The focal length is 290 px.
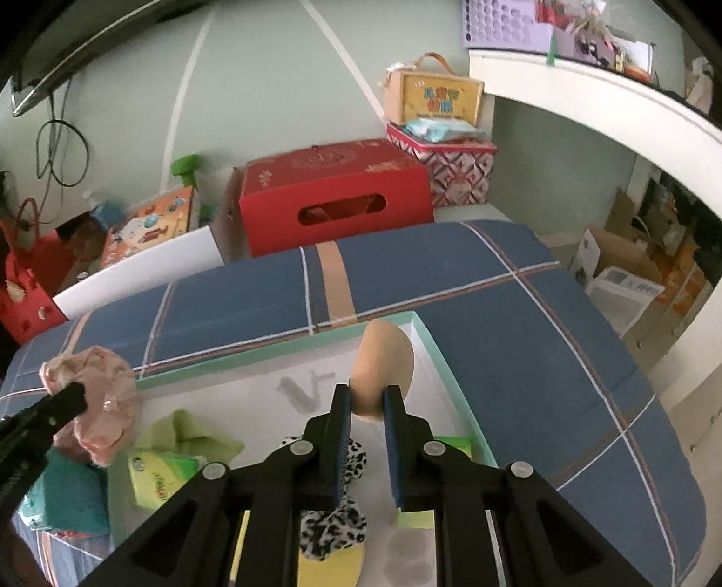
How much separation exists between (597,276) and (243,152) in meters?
0.806

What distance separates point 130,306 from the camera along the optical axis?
32.1 centimetres

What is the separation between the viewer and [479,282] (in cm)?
29.9

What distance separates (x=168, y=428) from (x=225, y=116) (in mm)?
630

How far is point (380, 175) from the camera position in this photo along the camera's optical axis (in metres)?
0.458

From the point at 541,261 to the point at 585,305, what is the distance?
8.5 centimetres

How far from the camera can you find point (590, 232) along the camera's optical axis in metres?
0.446

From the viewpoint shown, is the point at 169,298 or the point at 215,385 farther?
the point at 169,298

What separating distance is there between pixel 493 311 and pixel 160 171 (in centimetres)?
74.6

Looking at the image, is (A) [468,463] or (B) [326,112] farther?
(B) [326,112]

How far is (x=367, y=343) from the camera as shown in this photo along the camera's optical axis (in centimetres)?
12.7

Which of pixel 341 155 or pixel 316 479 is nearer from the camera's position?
pixel 316 479

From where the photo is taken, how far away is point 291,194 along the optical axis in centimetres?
43.3

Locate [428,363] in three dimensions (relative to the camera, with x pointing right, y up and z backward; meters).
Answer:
(0.054, -0.056, -0.223)

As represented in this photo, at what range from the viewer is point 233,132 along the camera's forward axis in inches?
21.19

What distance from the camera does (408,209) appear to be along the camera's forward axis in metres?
0.492

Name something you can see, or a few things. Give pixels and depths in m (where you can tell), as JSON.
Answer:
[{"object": "green packet", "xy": [160, 474], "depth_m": 0.131}, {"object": "round tan puff", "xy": [381, 361], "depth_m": 0.122}, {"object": "white curved shelf", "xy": [615, 106]}, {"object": "leopard-print scrunchie", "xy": [332, 525], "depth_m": 0.109}, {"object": "blue plaid bed", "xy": [521, 324], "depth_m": 0.250}]

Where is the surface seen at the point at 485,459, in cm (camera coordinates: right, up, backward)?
(8.1, -10.5, -14.9)
